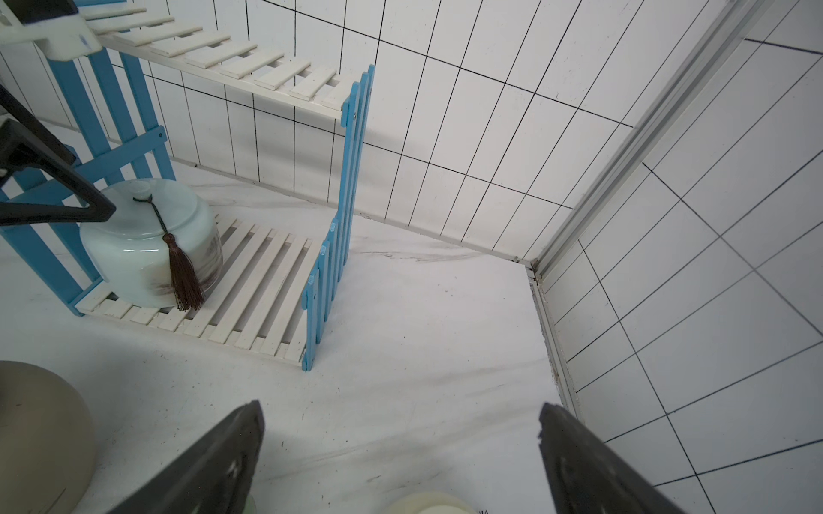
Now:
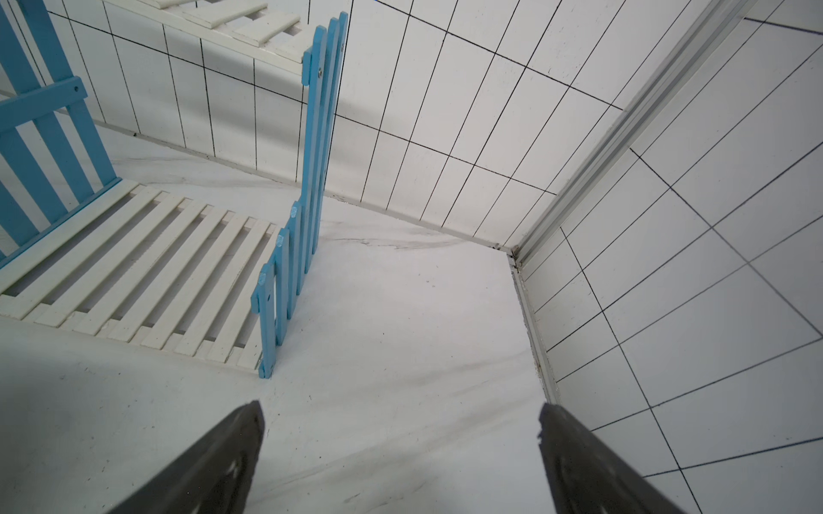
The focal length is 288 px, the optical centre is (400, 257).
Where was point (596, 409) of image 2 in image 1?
[613, 418]
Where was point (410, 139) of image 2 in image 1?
[430, 161]
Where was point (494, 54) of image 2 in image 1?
[504, 84]
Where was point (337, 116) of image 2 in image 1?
[364, 144]
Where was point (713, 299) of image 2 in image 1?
[723, 306]
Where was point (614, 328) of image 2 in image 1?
[630, 337]
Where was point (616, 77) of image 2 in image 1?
[623, 98]
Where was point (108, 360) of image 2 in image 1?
[178, 350]
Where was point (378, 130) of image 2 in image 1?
[400, 154]
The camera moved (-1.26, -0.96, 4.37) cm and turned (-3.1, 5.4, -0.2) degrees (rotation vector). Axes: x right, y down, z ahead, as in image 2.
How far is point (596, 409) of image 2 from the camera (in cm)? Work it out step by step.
Same point in image 1: (613, 418)
Lens distortion: small, but non-square pixels can throw off triangulation
Depth by eye: about 42.1 cm
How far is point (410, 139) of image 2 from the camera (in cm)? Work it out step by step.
Same point in image 1: (430, 161)
Lens distortion: small
Without the rotation = (430, 161) rotated by (3.1, -5.4, 0.2) degrees = (403, 144)
Shift in x = 403 - 410 = -7 px, too small to triangulate
Depth by eye: about 51.6 cm
